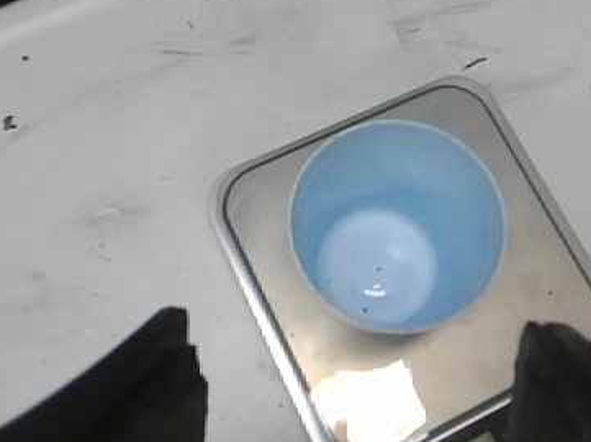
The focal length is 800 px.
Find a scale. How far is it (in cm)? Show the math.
Position in the image: (403, 413)
Edges: (291, 394), (586, 260)
Span in pixels = √((586 − 291)² + (394 − 260)²) = 324 px
Actual span ≈ 14.2 cm
Depth = focal length × actual span ÷ span in pixels = 800 × 14.2 ÷ 324 = 35.1 cm
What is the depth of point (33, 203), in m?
0.382
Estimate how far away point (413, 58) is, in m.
0.424
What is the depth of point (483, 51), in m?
0.430
